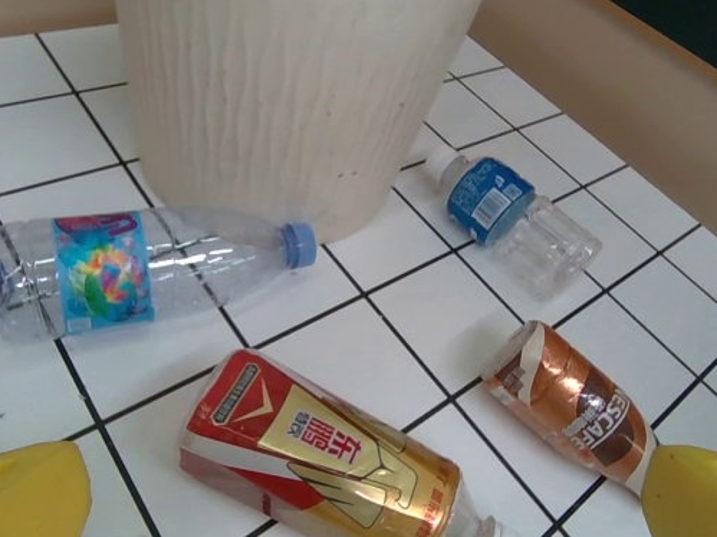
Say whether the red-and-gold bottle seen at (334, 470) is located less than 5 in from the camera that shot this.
Nope
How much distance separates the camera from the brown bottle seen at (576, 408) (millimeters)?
About 347 mm
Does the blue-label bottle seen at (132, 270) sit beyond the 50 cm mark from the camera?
Nope
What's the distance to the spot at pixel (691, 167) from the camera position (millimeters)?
About 653 mm
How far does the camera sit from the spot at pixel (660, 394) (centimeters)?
About 43.9 cm
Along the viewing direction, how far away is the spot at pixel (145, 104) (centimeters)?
About 37.6 cm
